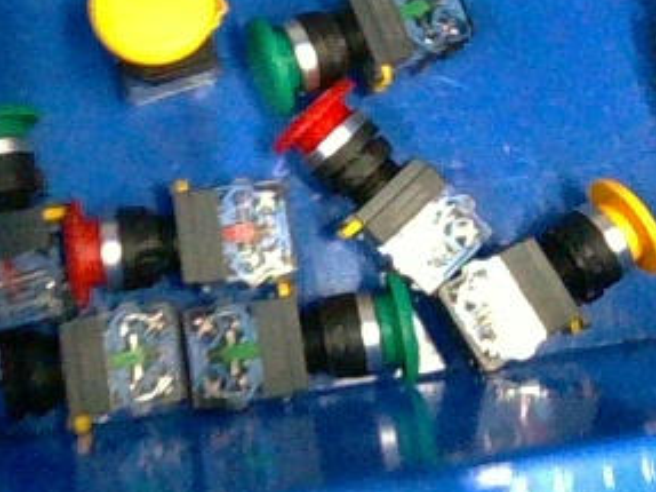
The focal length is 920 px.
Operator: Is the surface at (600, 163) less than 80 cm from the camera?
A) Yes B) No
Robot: A) Yes
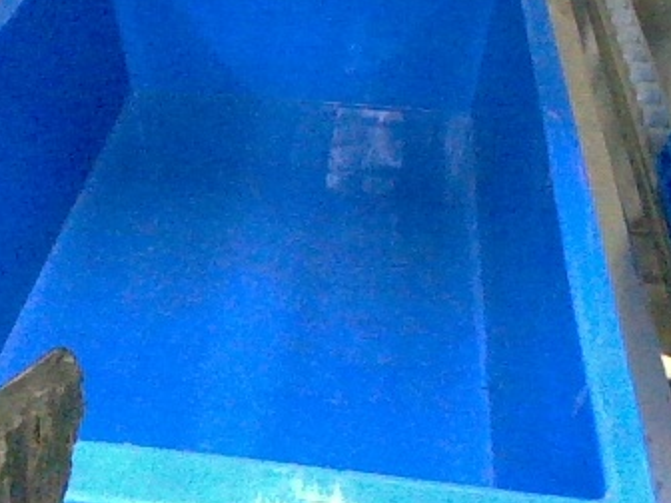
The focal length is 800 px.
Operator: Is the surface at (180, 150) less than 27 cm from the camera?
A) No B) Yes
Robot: A) No
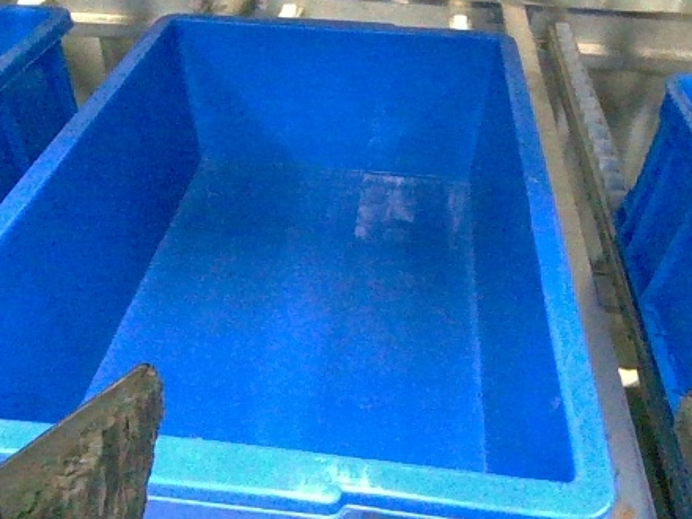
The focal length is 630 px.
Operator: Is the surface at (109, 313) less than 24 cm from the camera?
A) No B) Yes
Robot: A) No
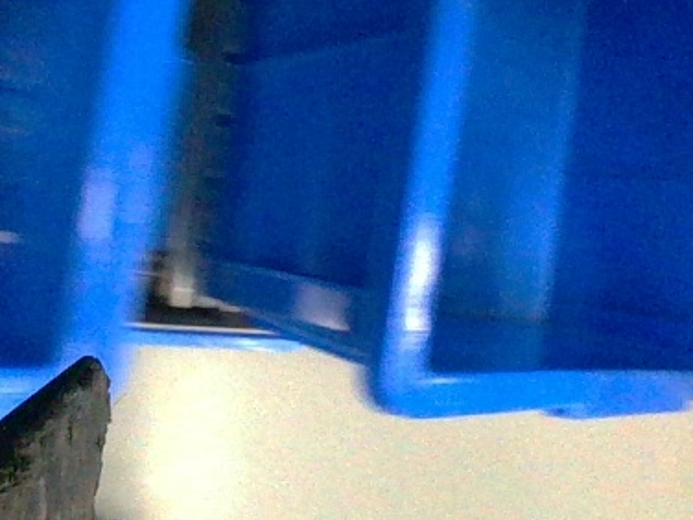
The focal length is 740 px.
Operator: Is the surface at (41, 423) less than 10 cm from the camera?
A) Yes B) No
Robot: A) Yes
